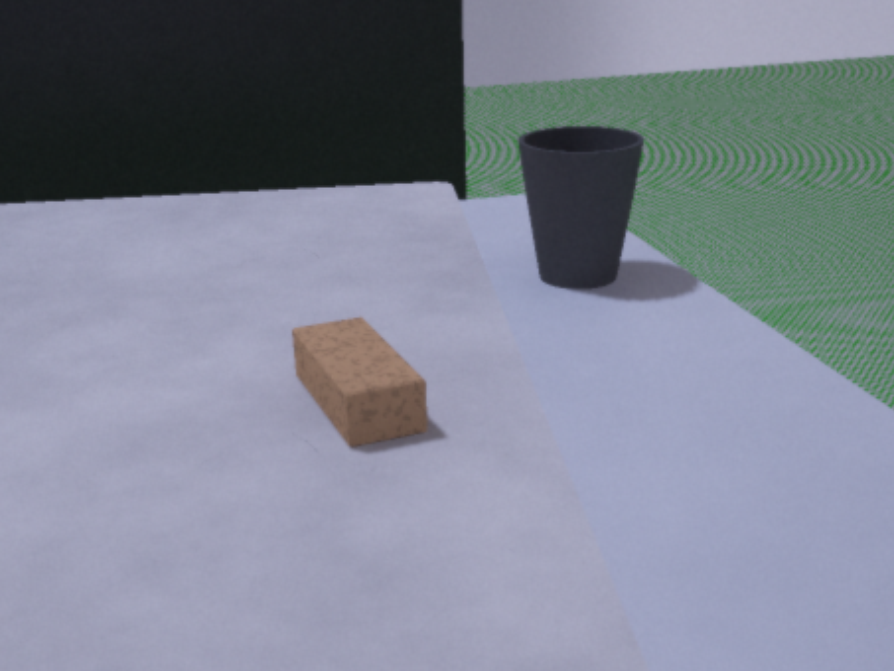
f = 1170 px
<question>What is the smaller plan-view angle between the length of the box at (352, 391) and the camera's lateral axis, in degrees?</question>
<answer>68°</answer>
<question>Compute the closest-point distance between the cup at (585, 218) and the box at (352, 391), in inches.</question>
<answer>4.4 inches</answer>
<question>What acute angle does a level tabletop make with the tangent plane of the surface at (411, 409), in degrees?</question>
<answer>90°</answer>
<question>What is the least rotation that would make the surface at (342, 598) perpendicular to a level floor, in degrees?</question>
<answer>90°</answer>
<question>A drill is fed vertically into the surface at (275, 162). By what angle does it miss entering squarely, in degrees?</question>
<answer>90°</answer>
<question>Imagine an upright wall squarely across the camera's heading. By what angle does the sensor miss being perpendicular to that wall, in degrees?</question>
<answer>68°</answer>
